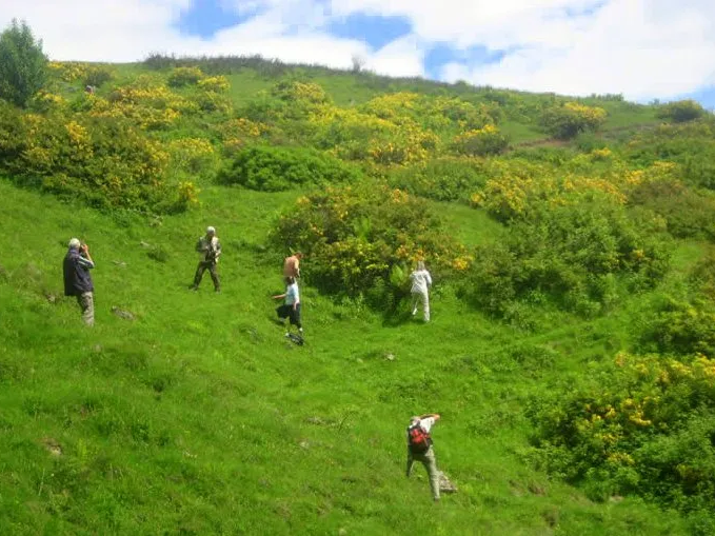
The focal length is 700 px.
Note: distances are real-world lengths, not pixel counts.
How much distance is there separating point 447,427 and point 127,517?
9.31 meters

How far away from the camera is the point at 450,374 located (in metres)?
19.0

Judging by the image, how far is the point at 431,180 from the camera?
102ft

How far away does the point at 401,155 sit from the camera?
3629 cm

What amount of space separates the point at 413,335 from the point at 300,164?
12475mm

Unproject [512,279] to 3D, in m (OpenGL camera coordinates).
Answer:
(4.98, -0.37, -22.75)

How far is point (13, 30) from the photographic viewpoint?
37211mm

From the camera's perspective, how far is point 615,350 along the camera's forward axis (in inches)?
786

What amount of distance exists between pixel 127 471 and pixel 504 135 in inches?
1466

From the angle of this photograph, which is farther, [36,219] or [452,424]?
[36,219]

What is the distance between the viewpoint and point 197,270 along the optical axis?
2148cm

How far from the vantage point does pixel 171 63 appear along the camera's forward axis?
2350 inches

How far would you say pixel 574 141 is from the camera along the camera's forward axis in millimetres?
45955

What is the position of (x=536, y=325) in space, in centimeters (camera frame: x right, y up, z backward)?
(545, -176, -2150)

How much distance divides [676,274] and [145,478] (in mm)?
19003

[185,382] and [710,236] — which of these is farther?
[710,236]

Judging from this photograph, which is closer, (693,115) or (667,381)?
(667,381)

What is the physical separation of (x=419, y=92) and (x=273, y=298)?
1643 inches

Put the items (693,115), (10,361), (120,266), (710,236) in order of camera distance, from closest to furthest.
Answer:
(10,361)
(120,266)
(710,236)
(693,115)

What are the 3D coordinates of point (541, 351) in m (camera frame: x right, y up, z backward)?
(5.19, -2.34, -19.90)

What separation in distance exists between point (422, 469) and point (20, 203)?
16.9m

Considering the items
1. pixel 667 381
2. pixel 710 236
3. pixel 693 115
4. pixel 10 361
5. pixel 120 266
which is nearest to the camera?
pixel 10 361

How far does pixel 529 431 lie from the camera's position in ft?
56.4
